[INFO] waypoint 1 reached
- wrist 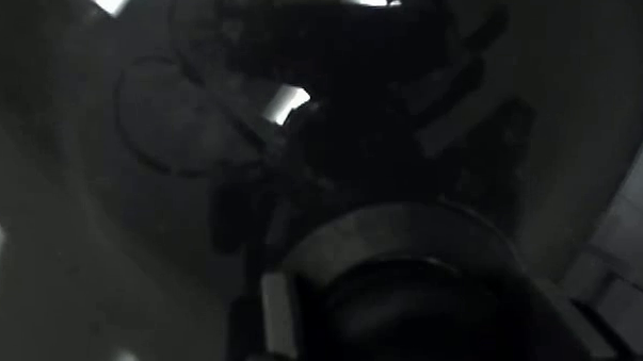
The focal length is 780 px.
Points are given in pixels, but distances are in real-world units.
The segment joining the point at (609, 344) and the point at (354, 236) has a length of 5.3 cm.
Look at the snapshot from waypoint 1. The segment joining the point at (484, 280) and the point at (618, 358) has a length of 3.4 cm.
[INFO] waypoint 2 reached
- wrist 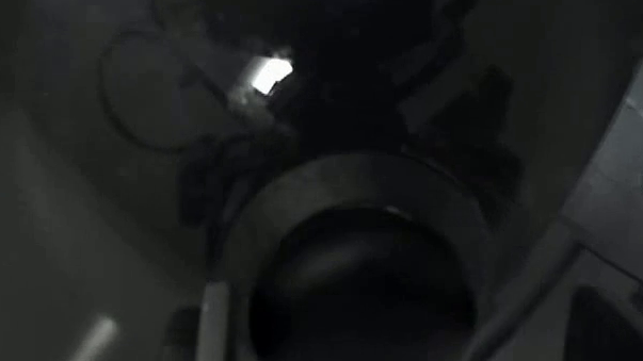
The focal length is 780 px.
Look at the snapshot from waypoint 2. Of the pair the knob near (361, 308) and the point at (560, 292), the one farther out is the point at (560, 292).
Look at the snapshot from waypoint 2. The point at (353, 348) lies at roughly 16.3 cm from the camera.
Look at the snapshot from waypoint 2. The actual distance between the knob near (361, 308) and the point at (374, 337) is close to 0.7 cm.
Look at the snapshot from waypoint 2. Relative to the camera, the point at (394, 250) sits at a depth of 16.2 cm.
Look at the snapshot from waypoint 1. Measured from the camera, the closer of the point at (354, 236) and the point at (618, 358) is the point at (618, 358).
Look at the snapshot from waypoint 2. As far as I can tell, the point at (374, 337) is 16.3 cm from the camera.
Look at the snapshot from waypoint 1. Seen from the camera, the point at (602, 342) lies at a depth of 13.8 cm.
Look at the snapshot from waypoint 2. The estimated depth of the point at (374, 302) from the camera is 16.1 cm.
